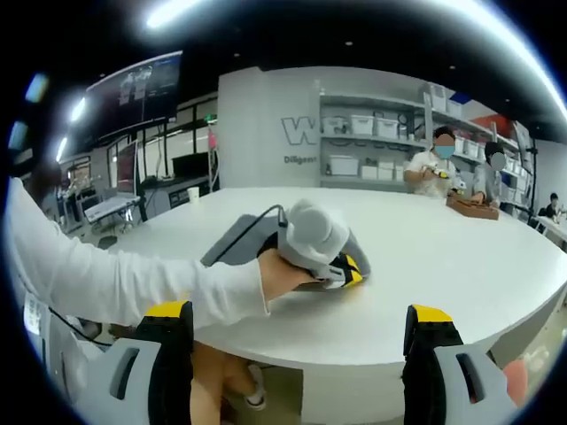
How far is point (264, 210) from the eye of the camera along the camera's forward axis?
0.797 metres

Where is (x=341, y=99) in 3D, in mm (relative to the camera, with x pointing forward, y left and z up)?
(2082, -652, 1643)

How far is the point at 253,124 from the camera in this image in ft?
8.591

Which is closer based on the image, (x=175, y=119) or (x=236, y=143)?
(x=175, y=119)

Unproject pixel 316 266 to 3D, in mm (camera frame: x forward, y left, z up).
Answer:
(218, -28, -55)

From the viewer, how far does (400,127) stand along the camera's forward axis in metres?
2.385

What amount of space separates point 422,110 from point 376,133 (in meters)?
0.947

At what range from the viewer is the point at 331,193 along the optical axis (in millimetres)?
1123

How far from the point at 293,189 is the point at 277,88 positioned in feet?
7.690

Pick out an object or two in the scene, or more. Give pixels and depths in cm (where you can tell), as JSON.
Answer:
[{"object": "white sleeve", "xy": [115, 279]}, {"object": "towel", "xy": [245, 249], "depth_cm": 45.8}]

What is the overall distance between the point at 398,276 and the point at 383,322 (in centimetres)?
13.7

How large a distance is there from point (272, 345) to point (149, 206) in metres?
2.683

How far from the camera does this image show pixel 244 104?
2.541 m

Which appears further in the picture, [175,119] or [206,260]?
[175,119]

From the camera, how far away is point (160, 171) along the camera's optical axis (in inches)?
145.94

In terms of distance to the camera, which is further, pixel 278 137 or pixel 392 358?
pixel 278 137

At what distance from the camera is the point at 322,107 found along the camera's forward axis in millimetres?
2485

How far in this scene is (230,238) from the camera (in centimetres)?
51.5
